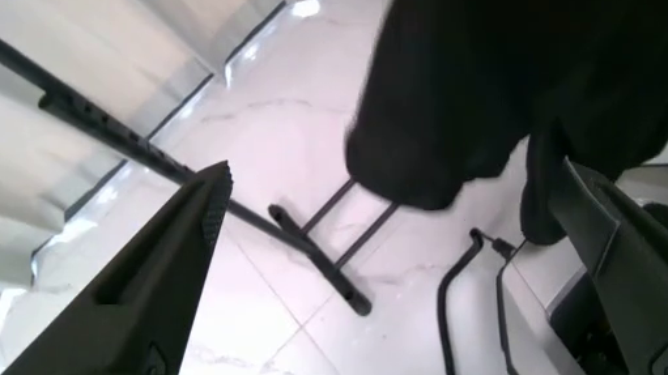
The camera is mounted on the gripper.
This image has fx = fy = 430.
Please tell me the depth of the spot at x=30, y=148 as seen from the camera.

4.0 ft

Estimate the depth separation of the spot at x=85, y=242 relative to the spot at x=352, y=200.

0.9 ft

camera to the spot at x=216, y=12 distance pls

4.5 ft

